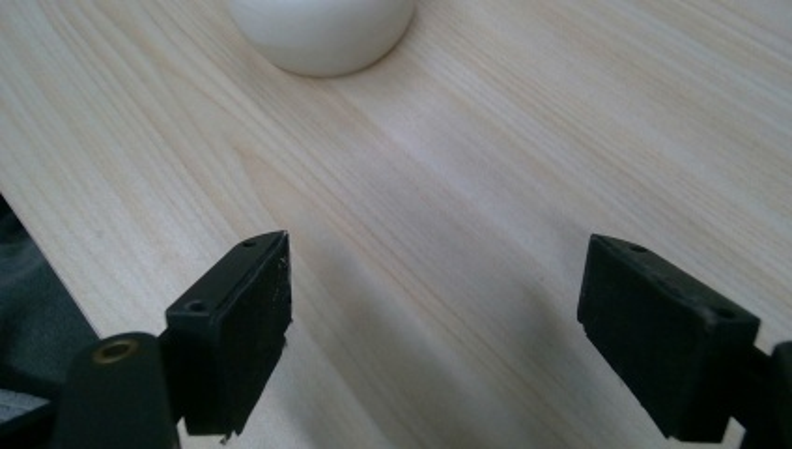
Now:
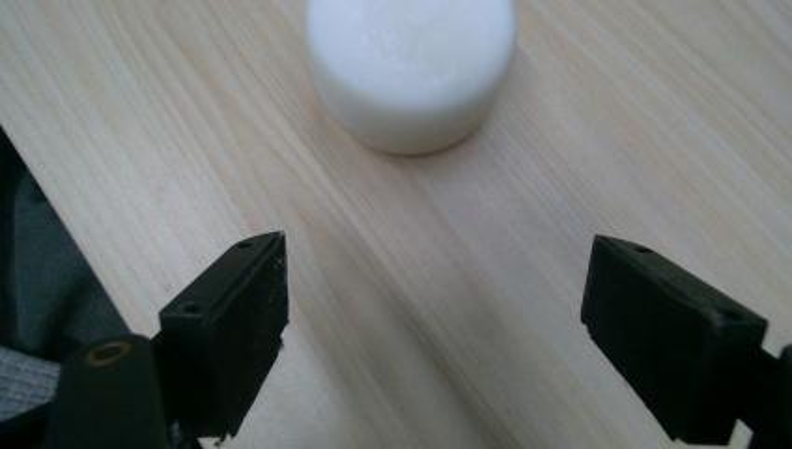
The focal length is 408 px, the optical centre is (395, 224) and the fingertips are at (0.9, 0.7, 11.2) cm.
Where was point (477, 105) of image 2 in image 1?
out of view
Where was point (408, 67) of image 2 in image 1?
out of view
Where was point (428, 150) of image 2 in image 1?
[355, 68]
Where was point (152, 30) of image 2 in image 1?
[88, 12]
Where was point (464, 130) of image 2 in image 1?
[385, 42]
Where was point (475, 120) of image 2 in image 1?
[394, 31]
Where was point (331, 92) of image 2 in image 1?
[242, 12]
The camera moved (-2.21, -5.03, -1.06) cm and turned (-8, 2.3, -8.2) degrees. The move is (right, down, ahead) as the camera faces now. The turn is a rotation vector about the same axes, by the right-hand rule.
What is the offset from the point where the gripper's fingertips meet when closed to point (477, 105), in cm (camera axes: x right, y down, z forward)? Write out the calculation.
Same point in image 1: out of view, so can't triangulate
Estimated depth ≈ 11.8 cm
Right of the camera = (x - centre x) * depth / focal length = (477 - 395) * 11.8 / 408 = 2.4 cm
Down from the camera = (y - centre y) * depth / focal length = (105 - 224) * 11.8 / 408 = -3.4 cm
From the fingertips = (right, down, depth) - fingertips = (2.4, -3.4, 11.8) - (0.9, 0.7, 11.2) = (1.5, -4.1, 0.6) cm
Between the fingers? no
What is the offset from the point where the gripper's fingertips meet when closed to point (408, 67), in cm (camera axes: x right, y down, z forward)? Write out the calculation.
Same point in image 1: out of view, so can't triangulate
Estimated depth ≈ 11.3 cm
Right of the camera = (x - centre x) * depth / focal length = (408 - 395) * 11.3 / 408 = 0.4 cm
Down from the camera = (y - centre y) * depth / focal length = (67 - 224) * 11.3 / 408 = -4.3 cm
From the fingertips = (right, down, depth) - fingertips = (0.4, -4.3, 11.3) - (0.9, 0.7, 11.2) = (-0.5, -5.0, 0.1) cm
Between the fingers? no
